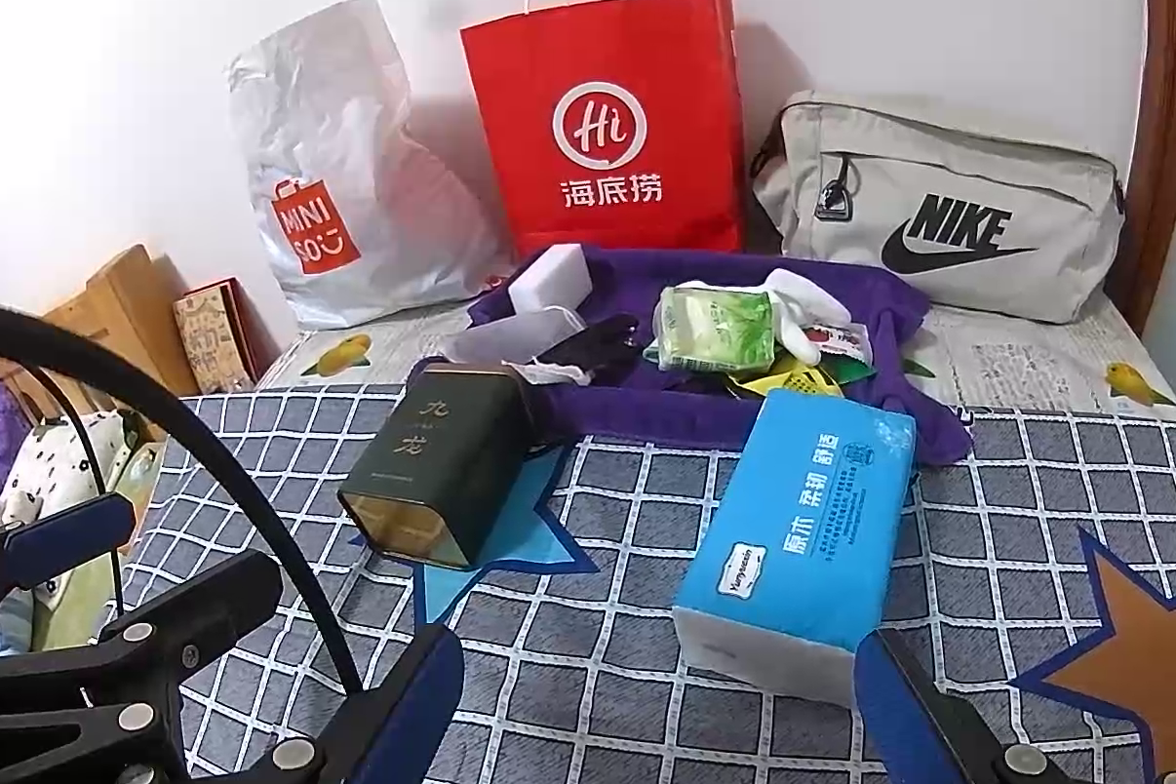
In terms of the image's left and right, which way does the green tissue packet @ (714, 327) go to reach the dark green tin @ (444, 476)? left
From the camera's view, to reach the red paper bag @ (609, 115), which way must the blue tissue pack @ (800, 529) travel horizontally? left
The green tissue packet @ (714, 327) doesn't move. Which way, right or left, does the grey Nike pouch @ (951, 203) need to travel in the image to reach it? left
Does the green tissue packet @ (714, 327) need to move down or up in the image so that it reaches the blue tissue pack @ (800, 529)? down
